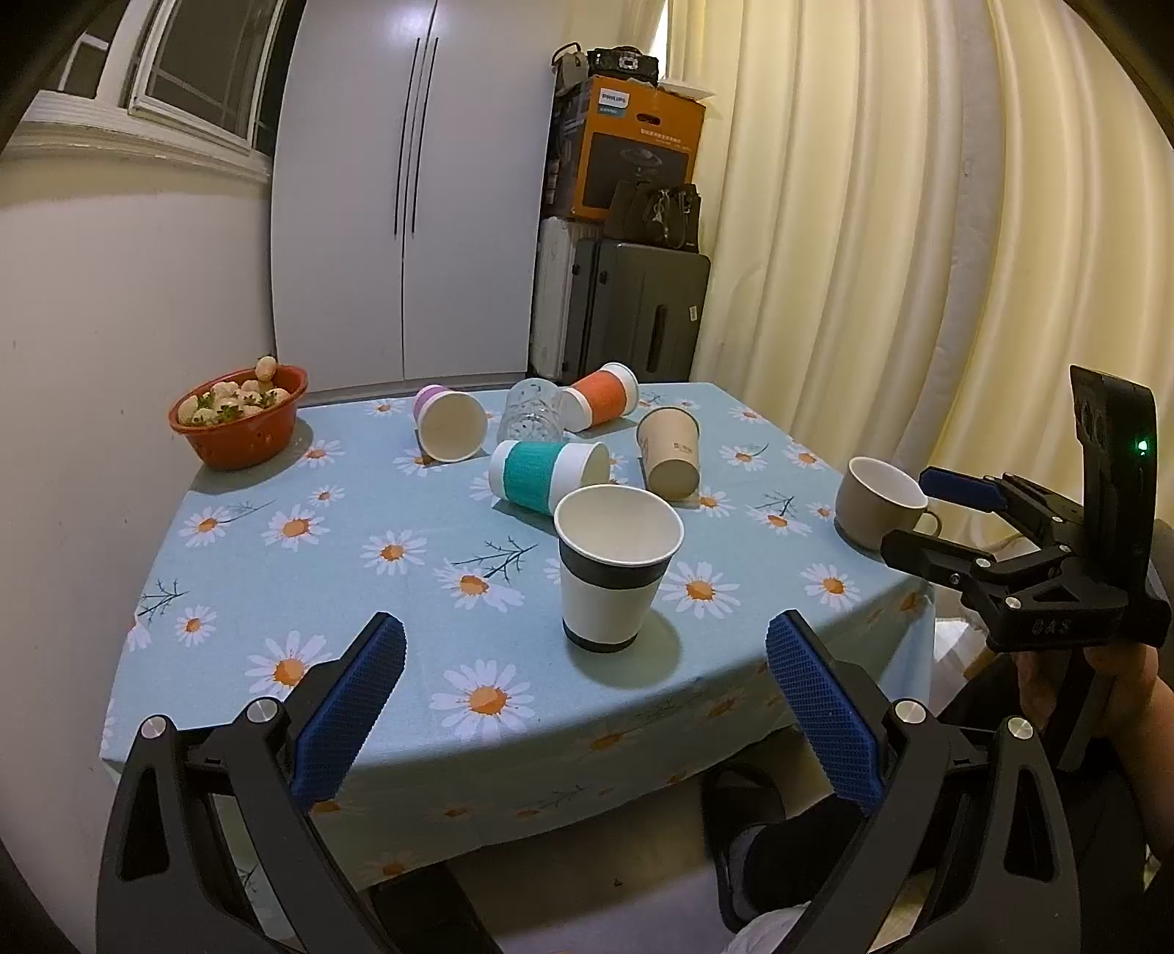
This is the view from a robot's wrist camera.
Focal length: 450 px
[request] If the beige ceramic mug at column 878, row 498 were pushed sideways toward the image's middle, would it go right or left?
(A) right (B) left
[reply] (B) left
[request] Would a coin placed midway between the teal-banded cup at column 532, row 475 and the beige ceramic mug be on the right of the beige ceramic mug in the photo?
(A) yes (B) no
[reply] (B) no
[request] With equal real widths, which would appear narrower in the image: the teal-banded cup at column 532, row 475 or the orange-sleeved cup at column 605, row 395?
(A) the orange-sleeved cup (B) the teal-banded cup
[reply] (A) the orange-sleeved cup
